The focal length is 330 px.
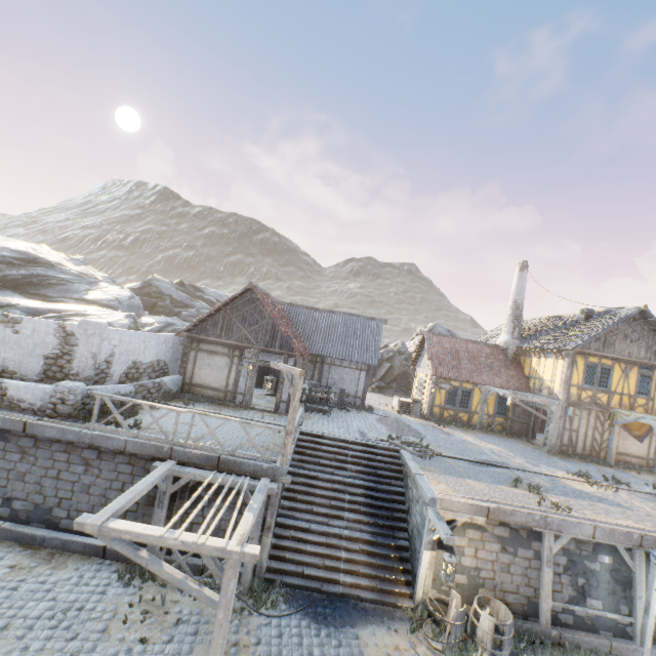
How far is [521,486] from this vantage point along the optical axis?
1215 centimetres

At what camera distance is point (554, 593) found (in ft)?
31.7

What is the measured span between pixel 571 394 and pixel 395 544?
14271 mm

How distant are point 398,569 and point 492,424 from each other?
1393 cm

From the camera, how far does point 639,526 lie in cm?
1043

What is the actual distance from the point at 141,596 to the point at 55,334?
28.3 ft

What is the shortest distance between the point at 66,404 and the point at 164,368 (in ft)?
17.0

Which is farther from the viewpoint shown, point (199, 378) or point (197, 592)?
point (199, 378)

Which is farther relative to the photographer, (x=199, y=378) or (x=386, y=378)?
(x=386, y=378)

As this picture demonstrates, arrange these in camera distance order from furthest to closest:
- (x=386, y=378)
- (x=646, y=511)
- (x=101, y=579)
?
(x=386, y=378) → (x=646, y=511) → (x=101, y=579)

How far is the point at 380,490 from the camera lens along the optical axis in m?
12.4

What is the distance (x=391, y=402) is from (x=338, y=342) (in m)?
7.93

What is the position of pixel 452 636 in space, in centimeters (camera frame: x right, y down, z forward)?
(317, 783, 834)

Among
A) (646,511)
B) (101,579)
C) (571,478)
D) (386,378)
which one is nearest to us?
(101,579)

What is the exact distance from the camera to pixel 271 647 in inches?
304

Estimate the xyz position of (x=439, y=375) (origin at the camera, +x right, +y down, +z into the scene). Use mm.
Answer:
(7221, 3095, 21297)

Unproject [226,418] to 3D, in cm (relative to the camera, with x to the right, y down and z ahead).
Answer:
(-312, 277, 1002)

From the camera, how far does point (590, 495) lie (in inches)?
493

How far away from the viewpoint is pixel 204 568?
30.8 ft

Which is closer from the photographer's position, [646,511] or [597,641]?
[597,641]

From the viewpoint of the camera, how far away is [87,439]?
9.97 meters

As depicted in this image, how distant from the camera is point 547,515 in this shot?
984 centimetres

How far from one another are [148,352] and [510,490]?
15218mm
